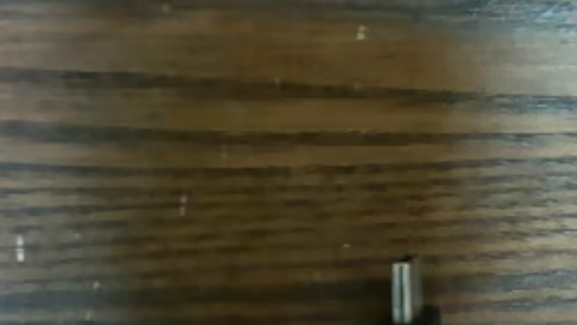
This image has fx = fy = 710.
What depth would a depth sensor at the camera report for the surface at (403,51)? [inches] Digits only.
3.3

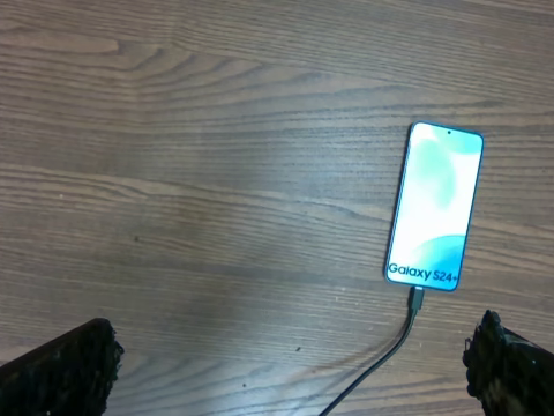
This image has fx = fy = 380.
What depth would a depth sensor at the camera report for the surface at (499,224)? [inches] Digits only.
14.5

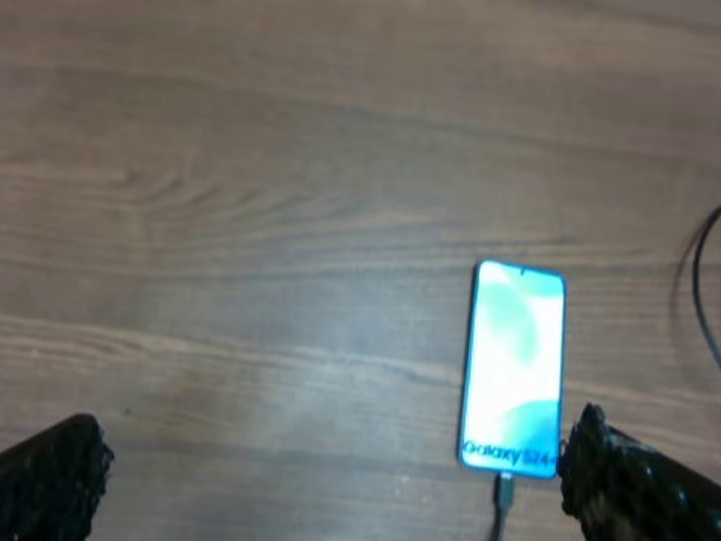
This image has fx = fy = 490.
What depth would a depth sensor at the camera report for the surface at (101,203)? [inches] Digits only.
14.3

